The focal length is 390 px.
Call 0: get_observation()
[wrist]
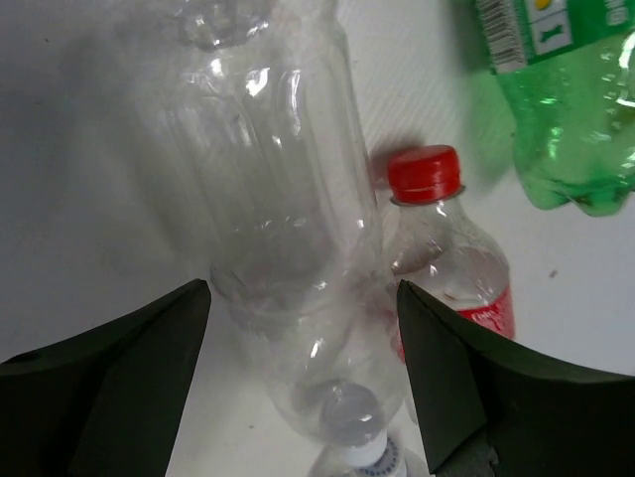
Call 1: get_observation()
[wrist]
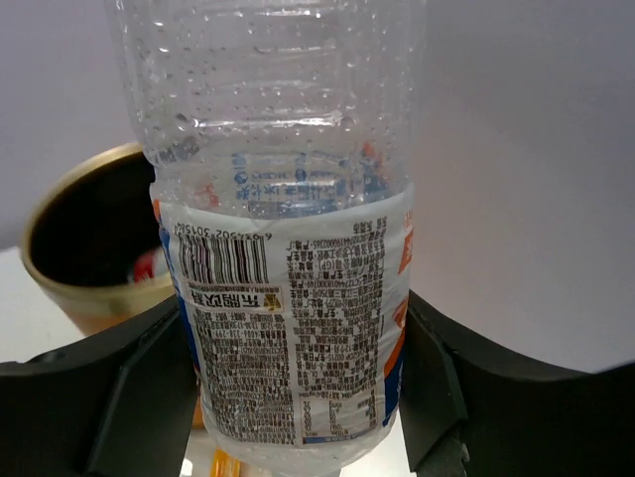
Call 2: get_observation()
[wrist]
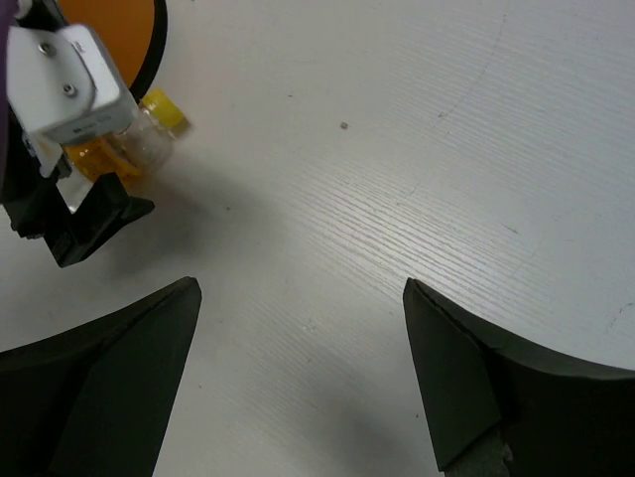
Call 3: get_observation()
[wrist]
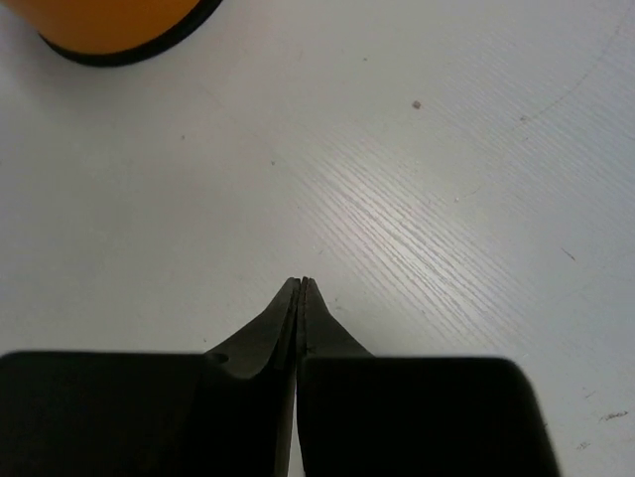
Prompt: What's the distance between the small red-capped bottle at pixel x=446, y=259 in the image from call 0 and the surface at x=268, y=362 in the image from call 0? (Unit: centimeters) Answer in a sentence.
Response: My estimate is 10.2 cm.

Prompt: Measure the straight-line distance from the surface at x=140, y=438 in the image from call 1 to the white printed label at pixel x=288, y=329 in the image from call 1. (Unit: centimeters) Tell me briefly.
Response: About 4.0 cm apart.

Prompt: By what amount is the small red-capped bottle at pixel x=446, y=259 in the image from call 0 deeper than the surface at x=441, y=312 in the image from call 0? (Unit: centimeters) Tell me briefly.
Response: 6.0 cm farther.

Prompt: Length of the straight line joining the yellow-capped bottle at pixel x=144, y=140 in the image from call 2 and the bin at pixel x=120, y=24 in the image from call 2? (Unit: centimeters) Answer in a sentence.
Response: That's roughly 11.3 cm.

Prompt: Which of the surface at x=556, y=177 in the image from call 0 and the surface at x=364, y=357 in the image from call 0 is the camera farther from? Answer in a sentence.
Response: The surface at x=364, y=357 in the image from call 0 is the more distant one.

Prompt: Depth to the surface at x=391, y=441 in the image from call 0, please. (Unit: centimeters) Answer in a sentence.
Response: The depth is 21.1 cm.

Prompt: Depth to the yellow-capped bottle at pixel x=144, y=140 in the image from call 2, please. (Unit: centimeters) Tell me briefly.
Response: Around 32.6 cm.

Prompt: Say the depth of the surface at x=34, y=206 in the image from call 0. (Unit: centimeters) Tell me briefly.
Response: About 13.3 cm.

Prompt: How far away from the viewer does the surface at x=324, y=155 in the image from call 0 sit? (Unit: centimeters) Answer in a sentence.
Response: The surface at x=324, y=155 in the image from call 0 sits about 16.5 cm away.

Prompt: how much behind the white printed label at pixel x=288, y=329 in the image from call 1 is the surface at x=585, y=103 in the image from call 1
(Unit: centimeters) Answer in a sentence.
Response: The surface at x=585, y=103 in the image from call 1 sits 16.0 cm further back.

